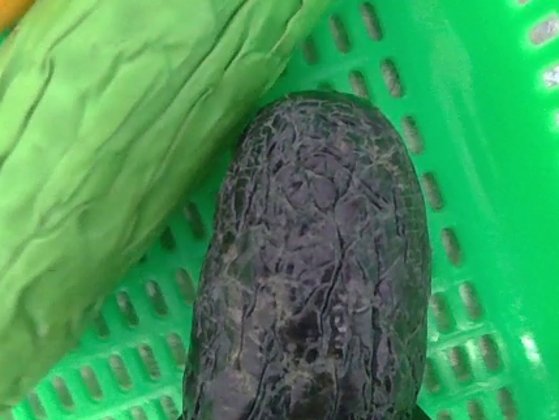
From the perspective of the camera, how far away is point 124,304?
103mm

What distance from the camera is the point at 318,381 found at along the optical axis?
6.8 cm

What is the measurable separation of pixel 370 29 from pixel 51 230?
0.068 metres

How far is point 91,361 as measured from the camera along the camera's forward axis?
104mm

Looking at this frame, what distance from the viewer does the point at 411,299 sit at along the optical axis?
74 millimetres

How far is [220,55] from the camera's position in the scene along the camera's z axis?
72 mm

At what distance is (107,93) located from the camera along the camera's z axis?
69 mm

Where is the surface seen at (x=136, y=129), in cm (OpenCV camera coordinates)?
(-2.0, -1.1, 7.1)

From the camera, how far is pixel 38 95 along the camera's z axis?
2.73 inches

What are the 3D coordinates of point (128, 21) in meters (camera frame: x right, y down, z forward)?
(-0.020, -0.024, 0.068)

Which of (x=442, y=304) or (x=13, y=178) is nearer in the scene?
(x=13, y=178)

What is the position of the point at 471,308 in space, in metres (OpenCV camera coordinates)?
(0.039, 0.020, 0.100)

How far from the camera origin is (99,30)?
0.226 ft

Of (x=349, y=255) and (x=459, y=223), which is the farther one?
(x=459, y=223)

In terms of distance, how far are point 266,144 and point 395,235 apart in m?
0.023

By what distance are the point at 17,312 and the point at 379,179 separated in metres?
0.056

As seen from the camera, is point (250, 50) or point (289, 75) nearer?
point (250, 50)

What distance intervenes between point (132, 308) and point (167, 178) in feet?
0.125

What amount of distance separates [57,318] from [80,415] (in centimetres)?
3.9

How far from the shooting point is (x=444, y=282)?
10.1 cm
